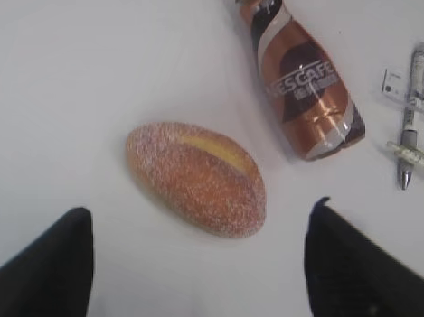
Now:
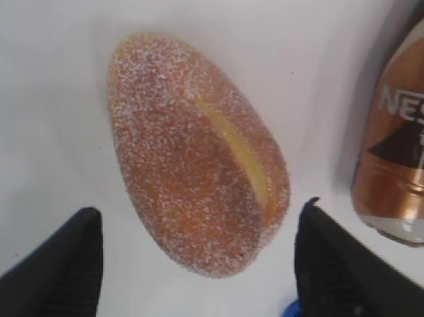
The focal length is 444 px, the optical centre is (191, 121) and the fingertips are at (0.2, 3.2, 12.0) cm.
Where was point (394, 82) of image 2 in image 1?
[267, 82]
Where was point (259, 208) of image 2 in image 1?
[240, 170]
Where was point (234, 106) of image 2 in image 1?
[195, 130]
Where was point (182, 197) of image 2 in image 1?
[198, 182]
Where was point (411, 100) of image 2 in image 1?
[279, 84]
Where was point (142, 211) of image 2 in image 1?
[185, 205]
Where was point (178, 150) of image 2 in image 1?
[182, 162]
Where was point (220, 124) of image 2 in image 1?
[194, 141]
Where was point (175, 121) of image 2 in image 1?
[173, 151]
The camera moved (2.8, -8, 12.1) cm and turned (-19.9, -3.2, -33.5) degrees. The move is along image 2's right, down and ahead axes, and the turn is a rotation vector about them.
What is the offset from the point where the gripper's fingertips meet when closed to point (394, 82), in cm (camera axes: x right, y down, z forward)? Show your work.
Same point in image 1: (267, 82)
Lens distortion: small
Without the rotation = (267, 82) rotated by (19.9, 3.2, 33.5) degrees = (355, -14)
Parallax in y = -14 - 82 = -96 px
Pixels from centre = -14 - 121 = -135 px
Depth = (focal length × move down - pixels from centre × move ahead) / parallax = (444 × (-8) - (-135) × 12.1) / (-96) = (-3552 - (-1633.5)) / (-96) = -1918.5 / (-96) = 20.0 cm
Right of the camera = (x - centre x) × depth / focal length = (394 - 191) × 20.0 / 444 = 9.1 cm
Down from the camera = (y - centre y) × depth / focal length = (82 - 121) × 20.0 / 444 = -1.8 cm
Offset = (right, down, depth) - fingertips = (9.1, -1.8, 20.0) - (0.2, 3.2, 12.0) = (8.9, -5.0, 8.0) cm
If I closed now, would that point be between the fingertips? no
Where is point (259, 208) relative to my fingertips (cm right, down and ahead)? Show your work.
Same point in image 1: (240, 170)
Lens distortion: small
Without the rotation = (240, 170) rotated by (19.9, 3.2, 33.5) degrees = (274, 49)
Parallax in y = 49 - 208 = -159 px
Pixels from centre = 49 - 121 = -72 px
Depth = (focal length × move down - pixels from centre × move ahead) / parallax = (444 × (-8) - (-72) × 12.1) / (-159) = (-3552 - (-871.2)) / (-159) = -2680.8 / (-159) = 16.9 cm
Right of the camera = (x - centre x) × depth / focal length = (259 - 191) × 16.9 / 444 = 2.6 cm
Down from the camera = (y - centre y) × depth / focal length = (208 - 121) × 16.9 / 444 = 3.3 cm
Offset = (right, down, depth) - fingertips = (2.6, 3.3, 16.9) - (0.2, 3.2, 12.0) = (2.4, 0.1, 4.9) cm
If I closed now, would that point be between the fingertips? no
